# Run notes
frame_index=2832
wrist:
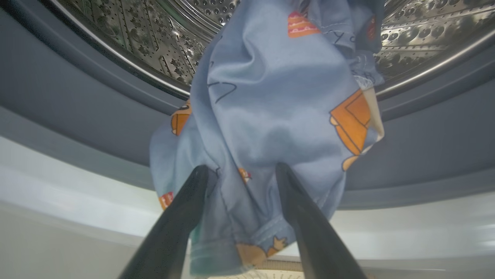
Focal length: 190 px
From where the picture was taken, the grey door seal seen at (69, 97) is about 10.9 centimeters away.
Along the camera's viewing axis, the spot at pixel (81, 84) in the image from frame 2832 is 11.8 centimeters out.
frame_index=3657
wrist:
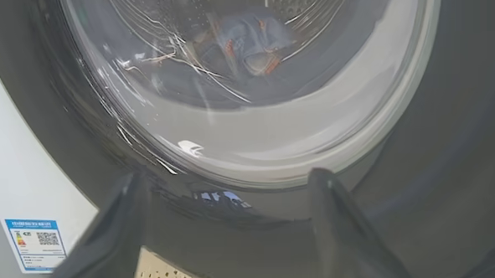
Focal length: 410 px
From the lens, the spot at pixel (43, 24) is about 35.3 centimeters away.
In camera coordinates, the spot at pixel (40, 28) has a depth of 35.3 centimeters.
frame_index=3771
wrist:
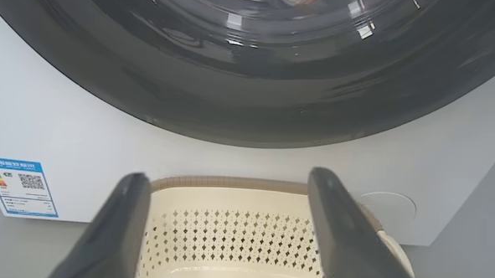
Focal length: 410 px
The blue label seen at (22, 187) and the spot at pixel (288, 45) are 35.5 centimeters apart.
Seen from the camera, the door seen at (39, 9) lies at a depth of 28.7 centimeters.
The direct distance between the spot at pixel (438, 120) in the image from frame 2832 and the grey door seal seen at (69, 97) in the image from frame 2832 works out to 19.9 centimeters.
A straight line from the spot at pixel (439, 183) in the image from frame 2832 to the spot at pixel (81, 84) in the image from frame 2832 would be 20.3 centimeters long.
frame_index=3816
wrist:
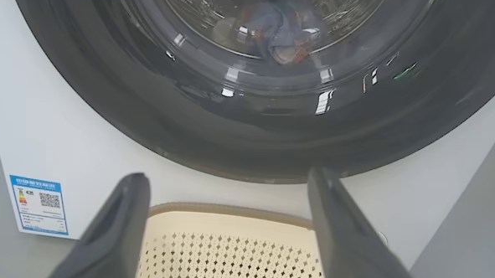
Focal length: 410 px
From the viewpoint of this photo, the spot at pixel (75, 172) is 50.3 centimeters away.
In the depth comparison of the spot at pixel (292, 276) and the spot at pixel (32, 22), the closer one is the spot at pixel (32, 22).
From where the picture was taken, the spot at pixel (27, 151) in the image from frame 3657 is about 45.3 centimeters away.
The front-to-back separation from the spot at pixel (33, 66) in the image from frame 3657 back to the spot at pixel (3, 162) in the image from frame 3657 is 10.6 centimeters.
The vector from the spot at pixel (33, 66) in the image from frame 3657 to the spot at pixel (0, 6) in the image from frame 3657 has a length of 5.7 centimeters.
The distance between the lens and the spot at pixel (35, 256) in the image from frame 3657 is 56.6 centimeters.
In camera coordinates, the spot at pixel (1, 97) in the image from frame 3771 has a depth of 38.0 centimeters.
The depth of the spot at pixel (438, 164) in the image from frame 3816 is 48.8 centimeters.
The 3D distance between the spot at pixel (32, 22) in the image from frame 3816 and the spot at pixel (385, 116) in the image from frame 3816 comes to 34.0 centimeters.
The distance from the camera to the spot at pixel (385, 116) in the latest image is 40.7 centimeters.
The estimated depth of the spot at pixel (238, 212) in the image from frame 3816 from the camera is 53.2 centimeters.
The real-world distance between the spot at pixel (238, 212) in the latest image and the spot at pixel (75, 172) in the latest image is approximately 20.7 centimeters.
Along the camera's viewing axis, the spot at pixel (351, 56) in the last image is 41.3 centimeters out.
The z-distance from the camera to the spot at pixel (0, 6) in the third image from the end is 33.1 centimeters.
